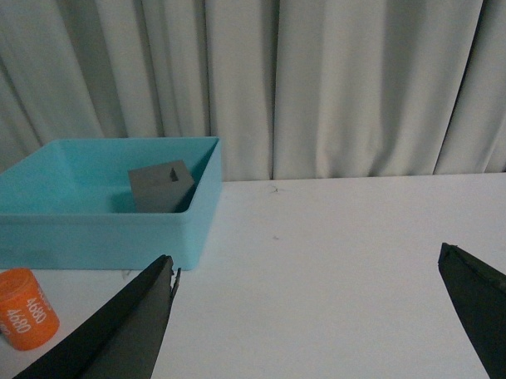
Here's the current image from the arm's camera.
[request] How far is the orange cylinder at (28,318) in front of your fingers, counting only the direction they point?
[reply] I'd say 5.8 in.
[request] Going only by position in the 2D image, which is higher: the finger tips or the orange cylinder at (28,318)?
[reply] The finger tips are higher in the 2D image.
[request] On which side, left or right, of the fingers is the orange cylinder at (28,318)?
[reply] I'm going with left.
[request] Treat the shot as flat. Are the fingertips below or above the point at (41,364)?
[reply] The fingertips appear above the point at (41,364) in the shot.
